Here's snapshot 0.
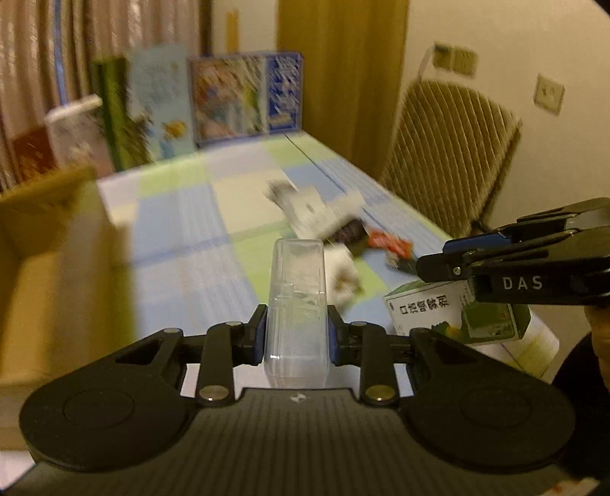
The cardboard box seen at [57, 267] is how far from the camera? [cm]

15.7

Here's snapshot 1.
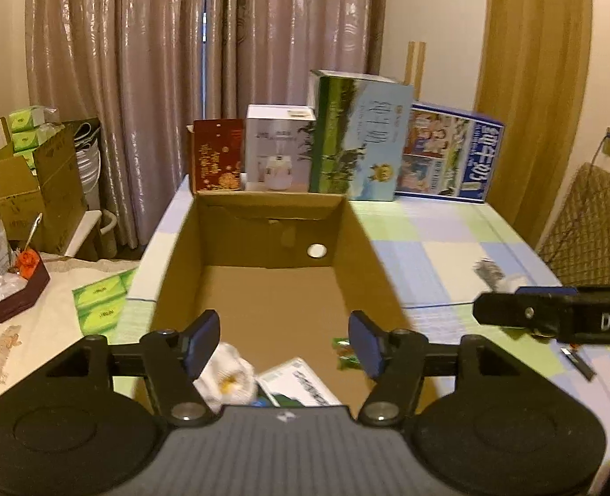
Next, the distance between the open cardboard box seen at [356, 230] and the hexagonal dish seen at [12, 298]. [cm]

90.0

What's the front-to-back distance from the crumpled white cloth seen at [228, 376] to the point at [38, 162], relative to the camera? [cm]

49.0

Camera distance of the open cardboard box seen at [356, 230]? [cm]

41.4

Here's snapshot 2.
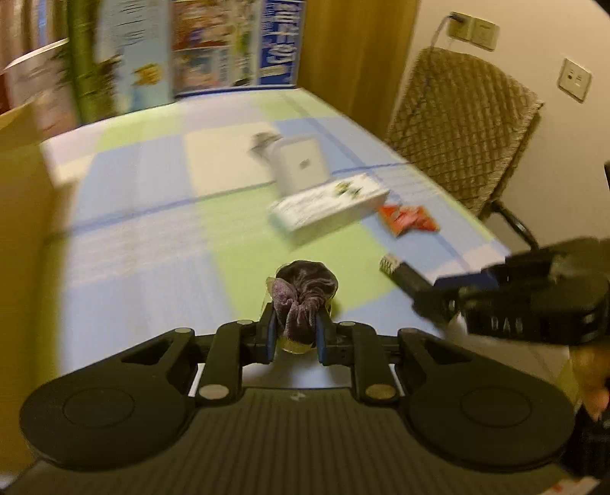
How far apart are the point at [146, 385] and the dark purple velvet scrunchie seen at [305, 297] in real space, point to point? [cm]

10.0

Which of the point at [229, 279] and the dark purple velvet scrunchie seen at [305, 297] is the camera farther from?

point at [229, 279]

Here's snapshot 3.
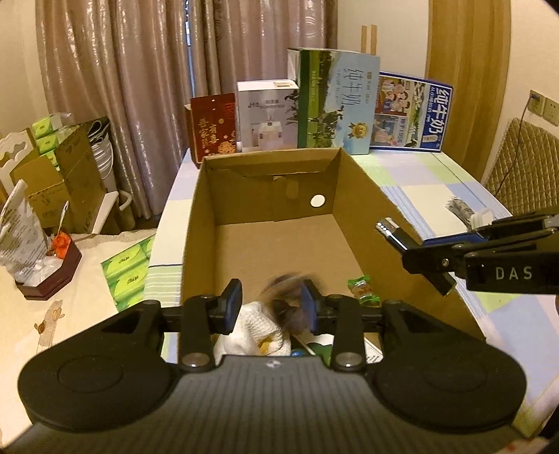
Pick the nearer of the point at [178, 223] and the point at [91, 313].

point at [178, 223]

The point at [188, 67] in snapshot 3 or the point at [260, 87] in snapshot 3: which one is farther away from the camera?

point at [188, 67] in snapshot 3

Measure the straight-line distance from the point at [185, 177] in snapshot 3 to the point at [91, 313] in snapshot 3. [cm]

47.2

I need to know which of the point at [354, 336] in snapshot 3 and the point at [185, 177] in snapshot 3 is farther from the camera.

point at [185, 177] in snapshot 3

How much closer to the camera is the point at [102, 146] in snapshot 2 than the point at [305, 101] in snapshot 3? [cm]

19.9

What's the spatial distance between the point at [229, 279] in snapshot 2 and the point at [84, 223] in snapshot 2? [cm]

18.2

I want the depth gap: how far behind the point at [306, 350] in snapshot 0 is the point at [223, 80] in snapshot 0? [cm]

45.5

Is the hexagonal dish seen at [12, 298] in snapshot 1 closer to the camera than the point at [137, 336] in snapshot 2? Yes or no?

no

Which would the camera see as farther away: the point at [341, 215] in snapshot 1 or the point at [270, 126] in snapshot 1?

point at [270, 126] in snapshot 1

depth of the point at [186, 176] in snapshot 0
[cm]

54.4

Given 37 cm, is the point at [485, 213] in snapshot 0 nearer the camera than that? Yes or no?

no

